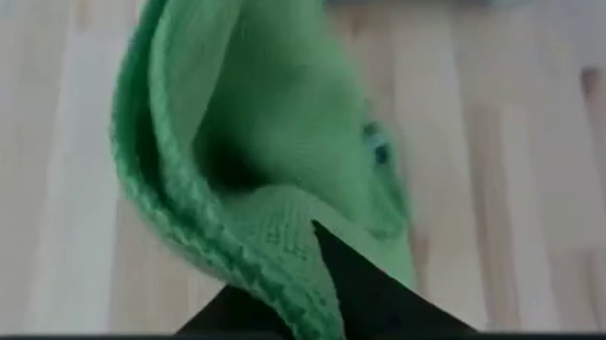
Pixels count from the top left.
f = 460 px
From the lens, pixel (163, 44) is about 75 mm away.
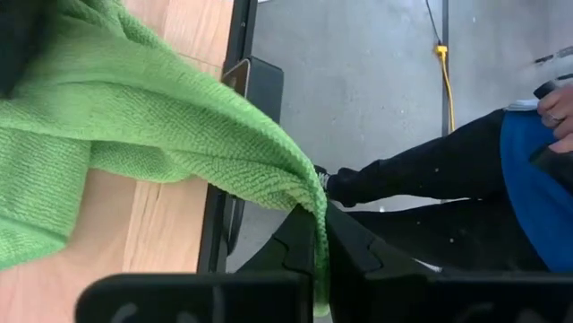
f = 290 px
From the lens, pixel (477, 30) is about 1944 mm away.
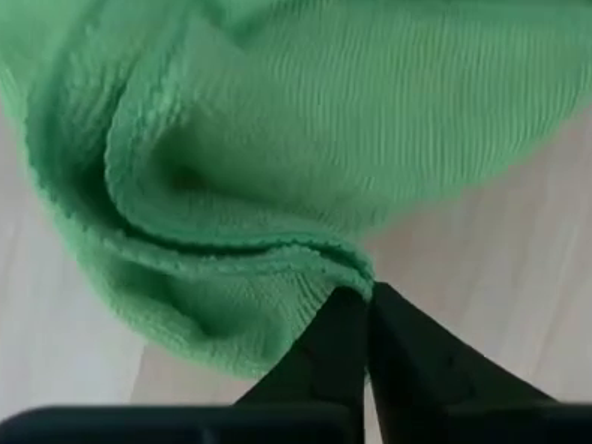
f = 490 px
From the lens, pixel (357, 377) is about 65 mm away.
